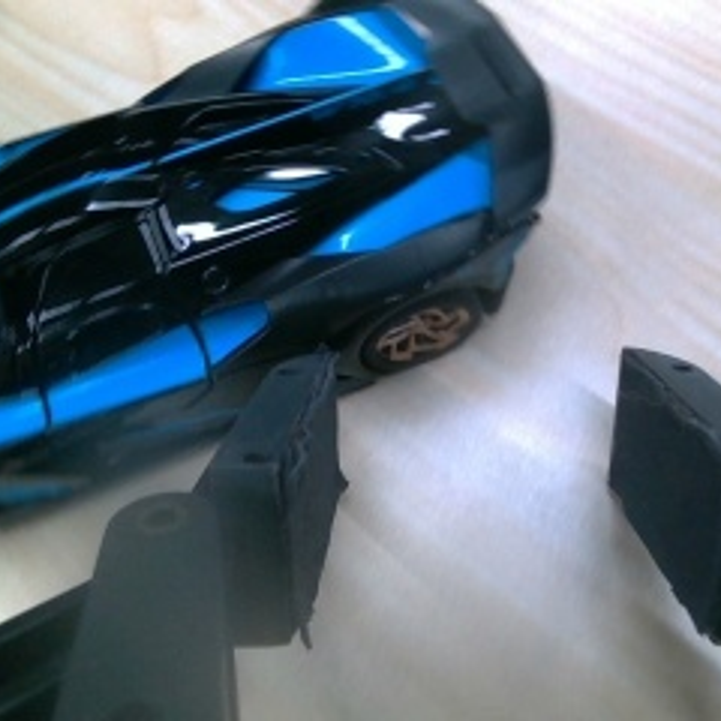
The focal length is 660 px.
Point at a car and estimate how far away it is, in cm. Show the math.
Pixel: (55, 292)
Endpoints: (89, 120), (209, 428)
Size in pixels = sqrt((209 - 89)^2 + (428 - 120)^2) = 331 px
Actual size ≈ 4.6 cm
Distance from the camera = focal length * actual size / size in pixels = 660 * 4.6 / 331 = 9.2 cm
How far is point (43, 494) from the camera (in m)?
0.112
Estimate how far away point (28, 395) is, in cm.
9.8
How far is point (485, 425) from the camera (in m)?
0.115
